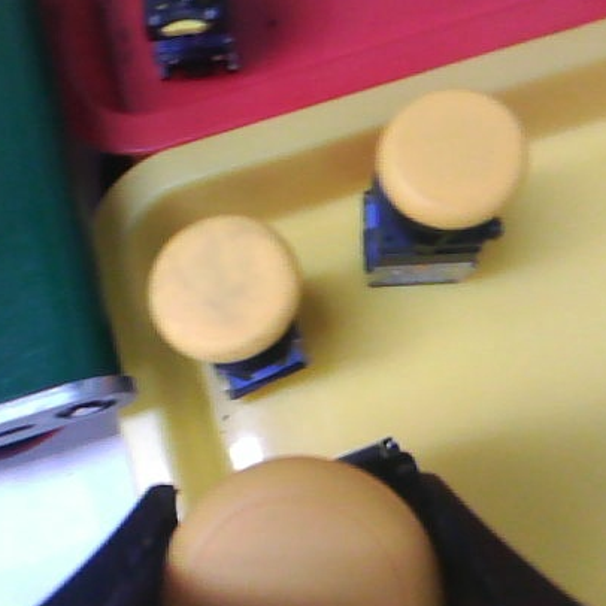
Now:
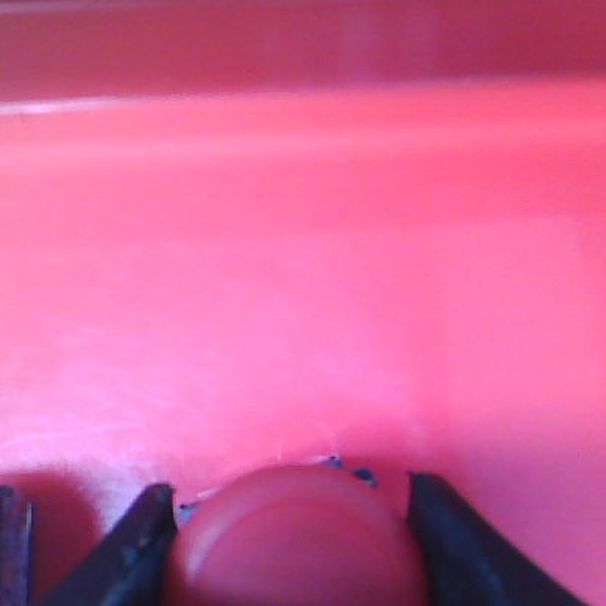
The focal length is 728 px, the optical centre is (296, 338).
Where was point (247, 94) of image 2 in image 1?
out of view
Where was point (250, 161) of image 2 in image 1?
out of view
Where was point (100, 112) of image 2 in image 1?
out of view
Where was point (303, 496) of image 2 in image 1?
moved
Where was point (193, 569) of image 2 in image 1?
moved
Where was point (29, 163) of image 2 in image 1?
out of view
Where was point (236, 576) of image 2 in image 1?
moved
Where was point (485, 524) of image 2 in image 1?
on the gripper
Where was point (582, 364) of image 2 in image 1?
out of view
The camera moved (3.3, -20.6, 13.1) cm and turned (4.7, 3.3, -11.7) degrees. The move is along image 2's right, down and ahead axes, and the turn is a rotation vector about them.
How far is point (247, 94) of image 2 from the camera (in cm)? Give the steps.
Match in image 1: out of view, so can't triangulate
Depth ≈ 22.0 cm
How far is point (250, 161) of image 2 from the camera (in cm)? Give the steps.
Match in image 1: out of view, so can't triangulate
Depth ≈ 21.8 cm
